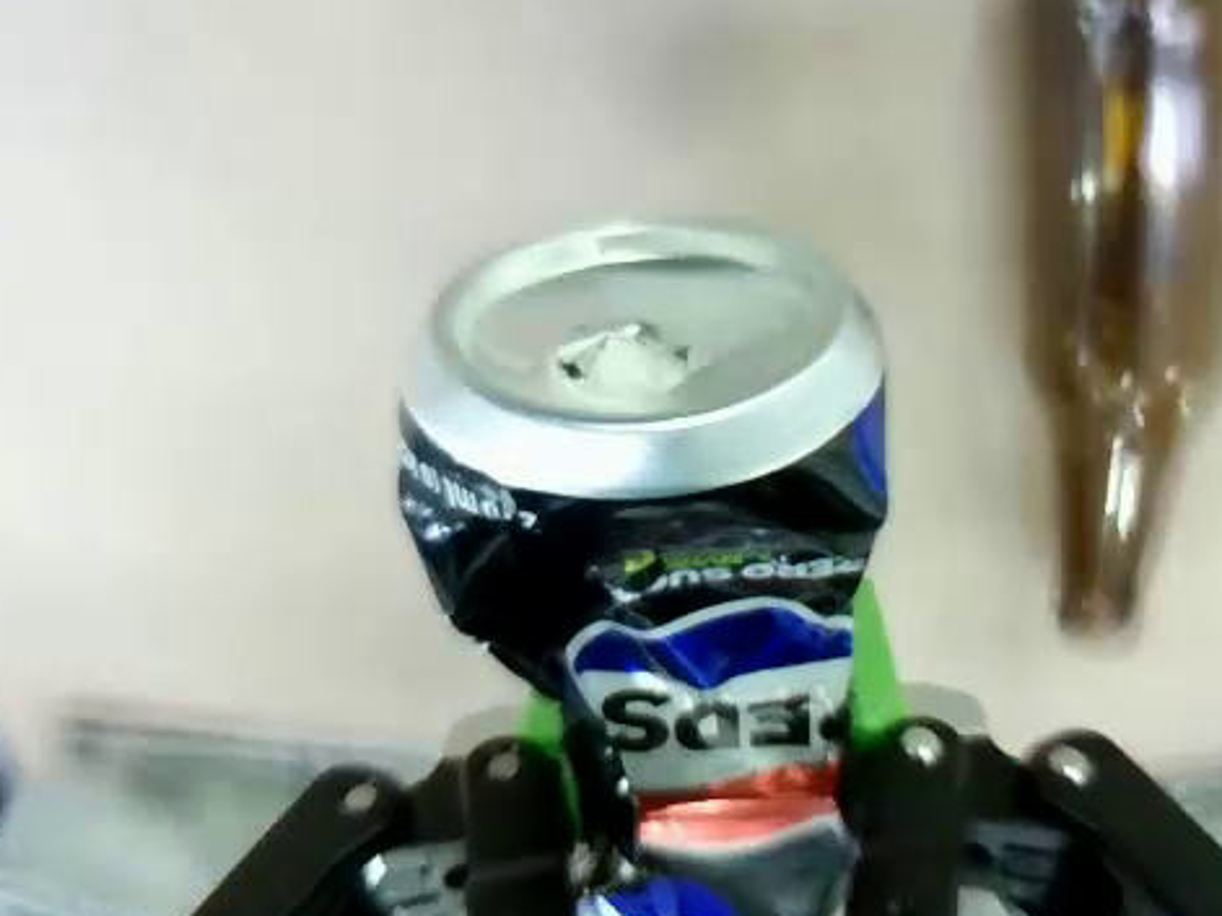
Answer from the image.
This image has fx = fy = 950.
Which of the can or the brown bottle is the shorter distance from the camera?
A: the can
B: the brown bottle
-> A: the can
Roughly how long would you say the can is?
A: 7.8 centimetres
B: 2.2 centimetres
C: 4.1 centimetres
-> A: 7.8 centimetres
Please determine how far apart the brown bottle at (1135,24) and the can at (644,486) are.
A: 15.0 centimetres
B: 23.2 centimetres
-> A: 15.0 centimetres
